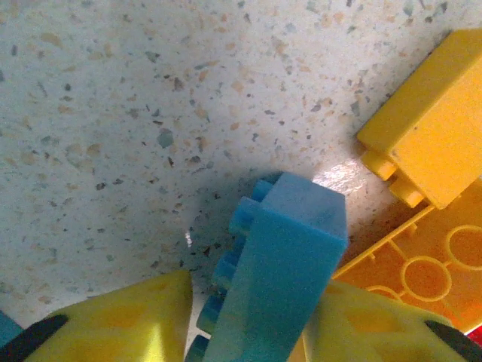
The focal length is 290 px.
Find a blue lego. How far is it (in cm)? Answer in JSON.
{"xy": [290, 256], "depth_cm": 6.9}
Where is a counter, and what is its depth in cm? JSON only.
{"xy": [151, 113], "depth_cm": 7.5}
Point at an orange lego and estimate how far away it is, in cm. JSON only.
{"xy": [422, 271], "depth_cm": 8.6}
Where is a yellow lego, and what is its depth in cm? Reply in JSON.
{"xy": [425, 136], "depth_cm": 7.5}
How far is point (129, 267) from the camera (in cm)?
9.2
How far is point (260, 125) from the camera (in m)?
0.081
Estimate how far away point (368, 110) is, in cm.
8.6
